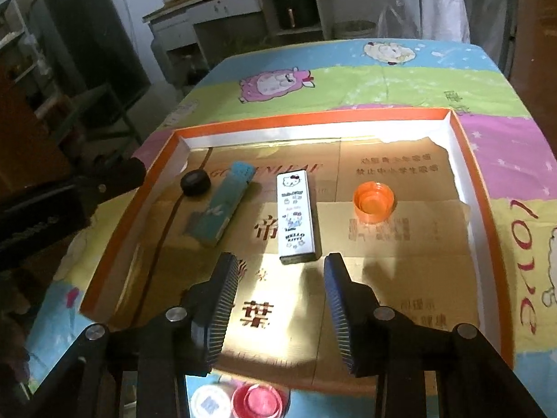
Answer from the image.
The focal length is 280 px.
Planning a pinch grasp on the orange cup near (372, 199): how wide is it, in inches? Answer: 1.2in
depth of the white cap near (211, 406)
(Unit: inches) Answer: 5.0in
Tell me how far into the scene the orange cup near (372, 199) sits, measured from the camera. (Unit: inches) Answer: 7.8in
